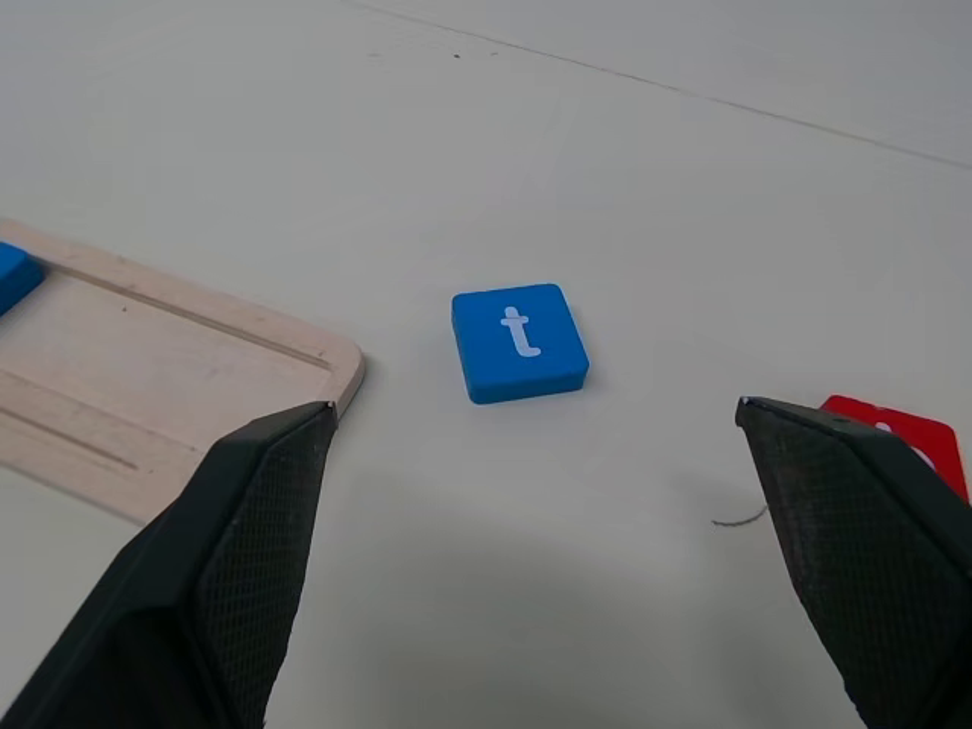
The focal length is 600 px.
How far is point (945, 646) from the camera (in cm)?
6.0
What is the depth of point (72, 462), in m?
0.14
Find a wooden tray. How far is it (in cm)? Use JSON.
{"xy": [132, 365], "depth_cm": 15.9}
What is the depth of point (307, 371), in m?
0.16
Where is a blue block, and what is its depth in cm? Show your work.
Pixel: (521, 350)
Opposite edges: (460, 351), (577, 333)
Span in pixels = √((577 − 460)² + (351 − 333)²) = 118 px
True span ≈ 3.3 cm
Depth = focal length × true span / span in pixels = 600 × 3.3 / 118 = 16.8 cm
